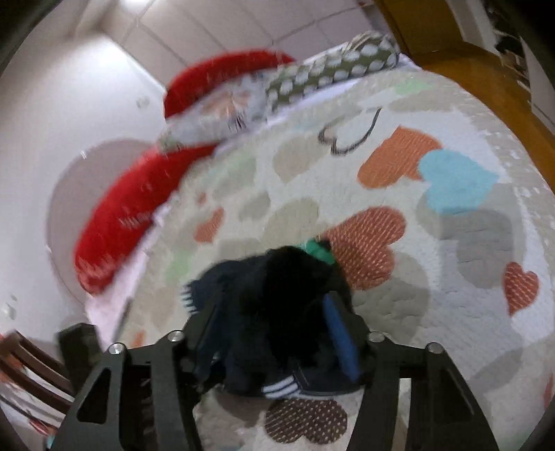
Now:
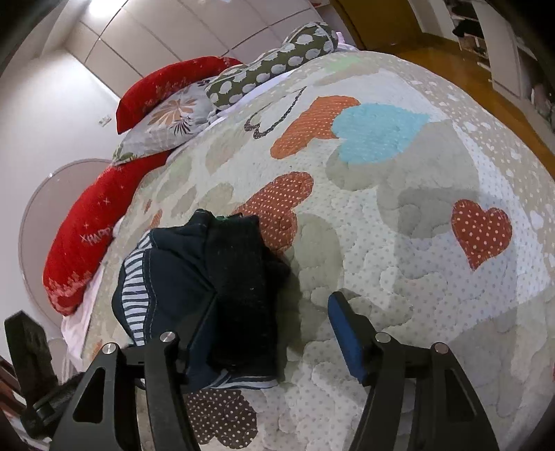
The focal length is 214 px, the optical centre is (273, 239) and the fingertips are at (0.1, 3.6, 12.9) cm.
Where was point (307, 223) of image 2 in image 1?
[402, 262]
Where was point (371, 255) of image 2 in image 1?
[449, 296]
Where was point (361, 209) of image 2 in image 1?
[445, 257]
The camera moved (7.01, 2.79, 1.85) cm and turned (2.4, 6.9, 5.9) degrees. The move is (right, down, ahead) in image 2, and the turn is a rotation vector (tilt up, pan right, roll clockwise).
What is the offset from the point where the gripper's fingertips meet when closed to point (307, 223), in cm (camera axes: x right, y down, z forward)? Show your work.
In image 1: (402, 262)
Lens distortion: too large to triangulate
Depth: about 15.6 cm
Right of the camera = (x - centre x) * depth / focal length = (307 - 273) * 15.6 / 214 = 2.5 cm
Down from the camera = (y - centre y) * depth / focal length = (223 - 239) * 15.6 / 214 = -1.2 cm
From the fingertips = (right, down, depth) - fingertips = (2.5, -1.2, 15.6) - (0.1, 3.6, 12.9) = (2.4, -4.8, 2.7) cm
Would closing now pinch that exact spot? no
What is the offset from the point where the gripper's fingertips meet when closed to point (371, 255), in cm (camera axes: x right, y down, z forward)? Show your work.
In image 1: (449, 296)
Lens distortion: too large to triangulate
Depth: about 11.7 cm
Right of the camera: about 5.8 cm
Down from the camera: about 1.0 cm
From the fingertips = (right, down, depth) - fingertips = (5.8, 1.0, 11.7) - (0.1, 3.6, 12.9) = (5.7, -2.6, -1.2) cm
Would closing now pinch that exact spot? no
